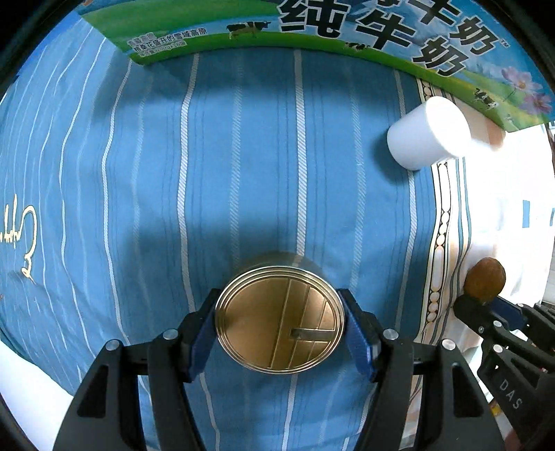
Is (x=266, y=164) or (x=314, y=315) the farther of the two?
(x=266, y=164)

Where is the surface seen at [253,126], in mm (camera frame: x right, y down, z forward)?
(-16, -68, 121)

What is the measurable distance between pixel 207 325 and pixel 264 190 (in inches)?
3.28

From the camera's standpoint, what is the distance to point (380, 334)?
0.072 m

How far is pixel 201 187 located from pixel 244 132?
44mm

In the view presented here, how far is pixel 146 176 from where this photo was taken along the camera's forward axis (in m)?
0.122

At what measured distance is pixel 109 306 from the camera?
5.26 inches

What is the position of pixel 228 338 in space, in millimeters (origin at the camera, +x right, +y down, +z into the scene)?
(-24, 51, 94)

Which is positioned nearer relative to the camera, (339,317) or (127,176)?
(339,317)

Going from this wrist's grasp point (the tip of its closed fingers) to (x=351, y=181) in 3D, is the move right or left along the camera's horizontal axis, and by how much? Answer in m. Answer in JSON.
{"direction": "right", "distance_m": 0.047}

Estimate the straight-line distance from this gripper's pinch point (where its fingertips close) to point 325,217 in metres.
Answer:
0.055

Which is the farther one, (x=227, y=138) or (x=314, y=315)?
(x=227, y=138)

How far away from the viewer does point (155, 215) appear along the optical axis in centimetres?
12.8

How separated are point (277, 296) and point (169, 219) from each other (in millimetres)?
90

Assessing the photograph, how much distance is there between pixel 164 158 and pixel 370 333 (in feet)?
0.501

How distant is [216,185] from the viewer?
127mm

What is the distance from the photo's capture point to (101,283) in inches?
5.09

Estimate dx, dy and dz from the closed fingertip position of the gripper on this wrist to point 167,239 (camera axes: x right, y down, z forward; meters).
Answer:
(-0.075, -0.032, 0.000)

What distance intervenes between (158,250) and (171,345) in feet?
0.282

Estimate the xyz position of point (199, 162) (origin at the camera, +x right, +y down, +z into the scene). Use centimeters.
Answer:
(-5.0, -4.6, 12.3)

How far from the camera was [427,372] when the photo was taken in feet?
0.179

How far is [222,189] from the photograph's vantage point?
127mm

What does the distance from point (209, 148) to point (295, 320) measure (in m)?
0.111

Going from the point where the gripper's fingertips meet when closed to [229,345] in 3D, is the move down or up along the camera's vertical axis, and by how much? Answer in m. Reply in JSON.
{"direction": "down", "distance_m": 0.020}

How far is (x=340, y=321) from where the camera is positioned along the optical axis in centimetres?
9.0
